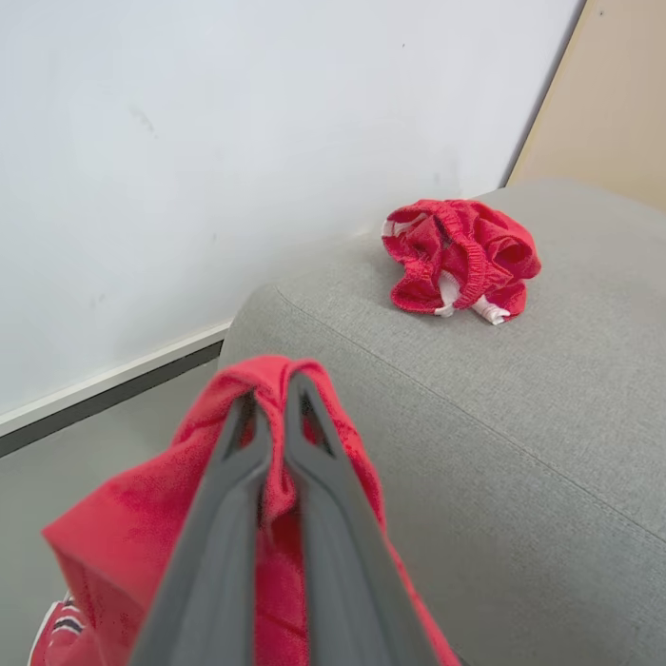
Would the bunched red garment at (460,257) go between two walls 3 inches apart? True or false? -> False
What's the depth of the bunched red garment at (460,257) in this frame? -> 43.2 centimeters
